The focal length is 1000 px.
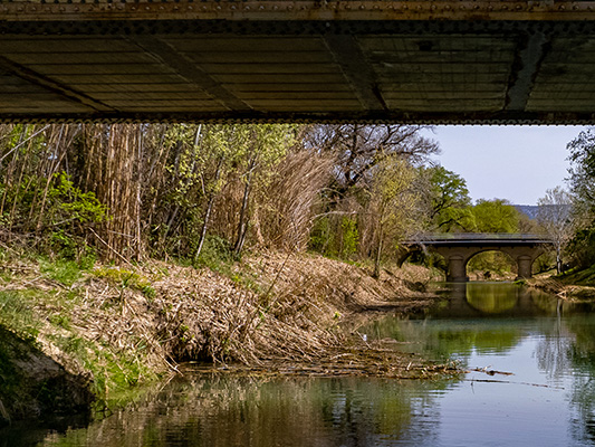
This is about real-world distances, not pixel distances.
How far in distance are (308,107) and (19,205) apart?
6808 millimetres

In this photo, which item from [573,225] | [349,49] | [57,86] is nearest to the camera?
[349,49]

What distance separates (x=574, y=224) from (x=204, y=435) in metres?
61.0

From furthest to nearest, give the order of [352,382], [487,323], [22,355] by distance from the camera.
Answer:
[487,323] > [352,382] > [22,355]

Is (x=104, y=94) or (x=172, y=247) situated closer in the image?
(x=104, y=94)

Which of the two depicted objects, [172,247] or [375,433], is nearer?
[375,433]

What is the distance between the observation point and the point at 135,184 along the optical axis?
1469 centimetres

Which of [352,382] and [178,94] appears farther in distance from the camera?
[352,382]

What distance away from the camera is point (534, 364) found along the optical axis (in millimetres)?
13778

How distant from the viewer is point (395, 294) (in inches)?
1391

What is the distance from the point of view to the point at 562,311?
2893 cm

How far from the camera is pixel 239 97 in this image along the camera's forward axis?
788cm

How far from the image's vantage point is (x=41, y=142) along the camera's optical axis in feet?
44.1

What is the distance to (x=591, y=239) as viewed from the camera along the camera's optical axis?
3754cm

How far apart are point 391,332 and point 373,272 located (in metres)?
17.6

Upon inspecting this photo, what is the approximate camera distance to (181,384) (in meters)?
11.2

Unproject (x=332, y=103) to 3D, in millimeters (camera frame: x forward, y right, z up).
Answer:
(7925, 277, 944)

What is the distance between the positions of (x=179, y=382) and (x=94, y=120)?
3594 millimetres

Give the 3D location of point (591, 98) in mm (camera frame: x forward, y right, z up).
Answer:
(7354, 2221, 955)

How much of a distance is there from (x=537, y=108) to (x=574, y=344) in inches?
390

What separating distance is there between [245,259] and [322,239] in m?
13.4

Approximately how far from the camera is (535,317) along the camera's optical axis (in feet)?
84.1

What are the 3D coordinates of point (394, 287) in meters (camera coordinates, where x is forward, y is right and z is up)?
(37.58, 3.65, -2.42)
